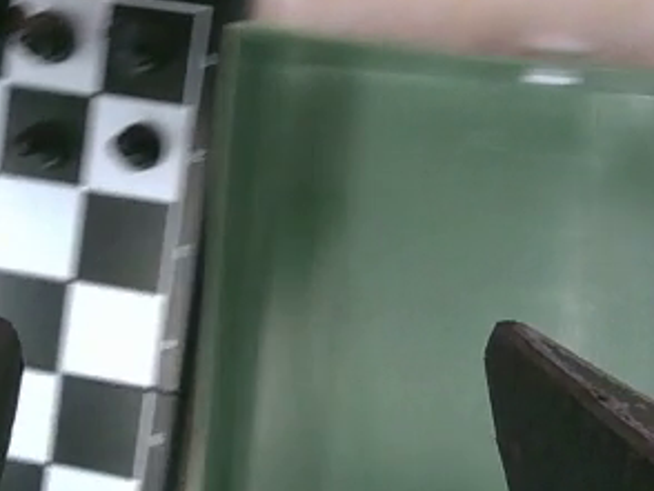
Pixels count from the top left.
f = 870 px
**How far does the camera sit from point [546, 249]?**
29.6 cm.

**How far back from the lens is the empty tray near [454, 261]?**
29.8 cm.

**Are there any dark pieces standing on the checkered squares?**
Yes, there are.

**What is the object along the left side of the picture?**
It is a black and white chessboard with some dark pieces on it.

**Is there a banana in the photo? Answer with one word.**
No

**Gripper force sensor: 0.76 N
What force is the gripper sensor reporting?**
The gripper sensor is reporting a force of 0.76 N.

